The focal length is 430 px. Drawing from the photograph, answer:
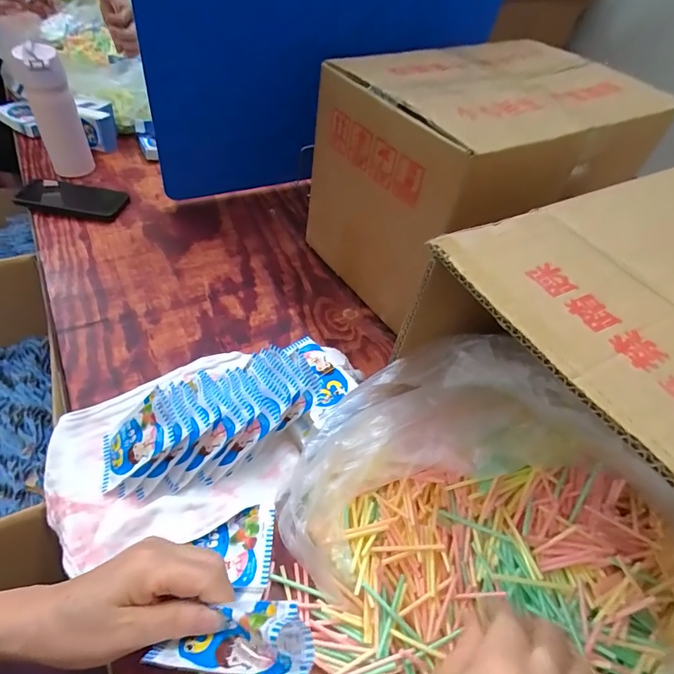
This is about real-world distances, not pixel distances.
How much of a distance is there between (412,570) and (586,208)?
13.42 inches

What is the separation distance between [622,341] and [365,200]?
346 millimetres

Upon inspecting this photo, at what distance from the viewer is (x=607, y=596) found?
0.35 m

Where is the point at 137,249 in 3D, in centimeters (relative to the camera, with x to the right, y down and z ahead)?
(-30.5, -13.4, 63.6)

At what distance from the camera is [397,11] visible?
1.934ft

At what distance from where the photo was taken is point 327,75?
1.648ft

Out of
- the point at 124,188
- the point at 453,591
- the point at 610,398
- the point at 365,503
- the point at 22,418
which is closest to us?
the point at 610,398

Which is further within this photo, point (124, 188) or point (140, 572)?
point (124, 188)

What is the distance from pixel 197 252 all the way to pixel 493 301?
49.8 cm

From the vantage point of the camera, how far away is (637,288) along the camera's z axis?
309mm

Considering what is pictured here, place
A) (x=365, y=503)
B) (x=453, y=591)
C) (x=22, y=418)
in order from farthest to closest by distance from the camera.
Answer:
(x=22, y=418) > (x=365, y=503) > (x=453, y=591)

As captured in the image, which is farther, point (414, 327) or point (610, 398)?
point (414, 327)

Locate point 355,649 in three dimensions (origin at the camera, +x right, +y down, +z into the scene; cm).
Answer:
(1.4, 25.1, 34.9)

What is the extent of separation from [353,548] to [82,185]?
715 millimetres

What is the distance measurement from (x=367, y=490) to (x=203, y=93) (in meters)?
0.57

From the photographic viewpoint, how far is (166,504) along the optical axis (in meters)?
0.39

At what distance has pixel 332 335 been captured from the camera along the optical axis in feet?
1.91

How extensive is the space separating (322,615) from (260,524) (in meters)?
0.09

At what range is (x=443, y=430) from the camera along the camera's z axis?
0.39m

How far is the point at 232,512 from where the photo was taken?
0.39 metres

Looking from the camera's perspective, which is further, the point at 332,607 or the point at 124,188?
the point at 124,188

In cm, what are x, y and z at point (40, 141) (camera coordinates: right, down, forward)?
(-57.0, -37.5, 79.2)

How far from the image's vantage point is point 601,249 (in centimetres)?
33.0
